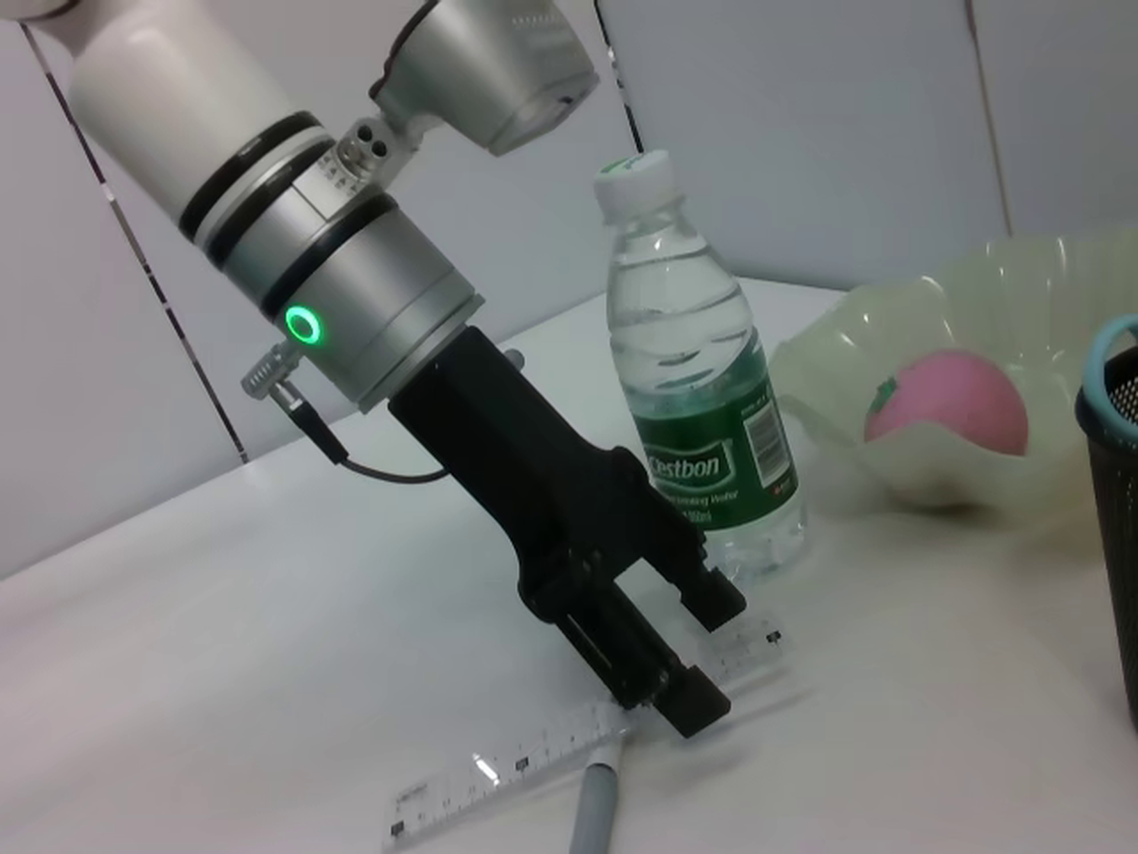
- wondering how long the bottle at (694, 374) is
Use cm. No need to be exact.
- 18 centimetres
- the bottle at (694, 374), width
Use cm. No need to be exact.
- 6 centimetres
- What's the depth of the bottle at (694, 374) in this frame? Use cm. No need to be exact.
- 42 centimetres
